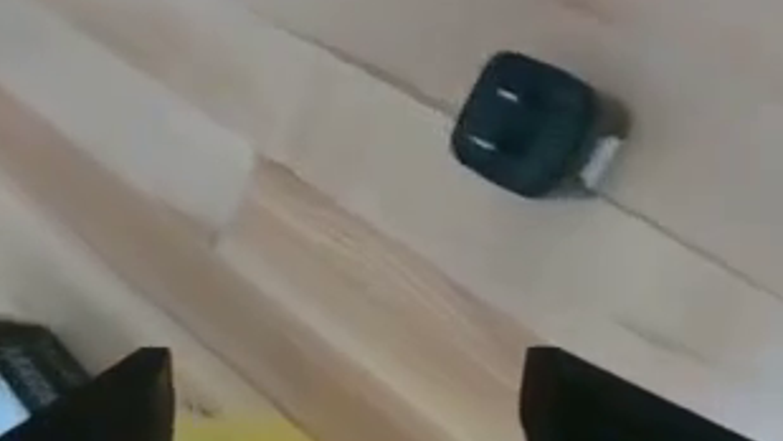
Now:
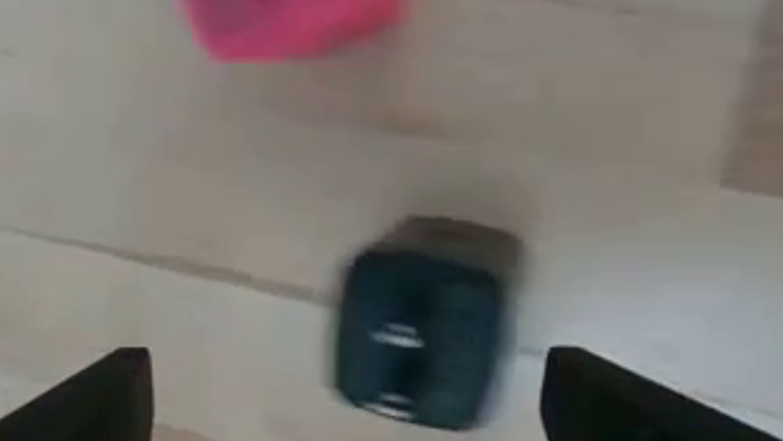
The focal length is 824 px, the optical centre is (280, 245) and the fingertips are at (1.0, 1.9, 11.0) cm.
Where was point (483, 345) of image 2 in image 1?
[569, 148]
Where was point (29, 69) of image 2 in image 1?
out of view
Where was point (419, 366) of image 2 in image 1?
[517, 138]
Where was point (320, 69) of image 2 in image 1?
out of view
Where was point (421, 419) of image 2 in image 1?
[507, 183]
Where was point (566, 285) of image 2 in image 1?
[654, 151]
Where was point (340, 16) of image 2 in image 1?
out of view
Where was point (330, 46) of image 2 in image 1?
out of view
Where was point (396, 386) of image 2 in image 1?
[497, 141]
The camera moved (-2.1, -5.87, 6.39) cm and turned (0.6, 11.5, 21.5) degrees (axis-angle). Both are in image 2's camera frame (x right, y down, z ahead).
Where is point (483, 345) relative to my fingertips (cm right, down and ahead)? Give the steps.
Same point in image 1: (569, 148)
Lens distortion: small
Without the rotation = (569, 148) rotated by (-0.6, -11.5, -21.5) degrees = (346, 96)
Parallax in y = 96 - 345 = -249 px
Pixels from centre = 96 - 245 = -149 px
Depth = (focal length * move down - pixels from centre * move ahead) / parallax = (824 * (-5.87) - (-149) * 6.39) / (-249) = (-4836.88 - (-952.11)) / (-249) = -3884.77 / (-249) = 15.6 cm
Right of the camera = (x - centre x) * depth / focal length = (483 - 280) * 15.6 / 824 = 3.8 cm
Down from the camera = (y - centre y) * depth / focal length = (345 - 245) * 15.6 / 824 = 1.9 cm
Offset = (right, down, depth) - fingertips = (3.8, 1.9, 15.6) - (1.0, 1.9, 11.0) = (2.8, 0.0, 4.6) cm
Is that point where the fingertips would close? no
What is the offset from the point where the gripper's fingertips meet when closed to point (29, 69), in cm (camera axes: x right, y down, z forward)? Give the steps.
Same point in image 1: out of view, so can't triangulate
Estimated depth ≈ 22.0 cm
Right of the camera = (x - centre x) * depth / focal length = (29 - 280) * 22.0 / 824 = -6.7 cm
Down from the camera = (y - centre y) * depth / focal length = (69 - 245) * 22.0 / 824 = -4.7 cm
Offset = (right, down, depth) - fingertips = (-6.7, -4.7, 22.0) - (1.0, 1.9, 11.0) = (-7.7, -6.6, 11.0) cm
Is that point where the fingertips would close? no
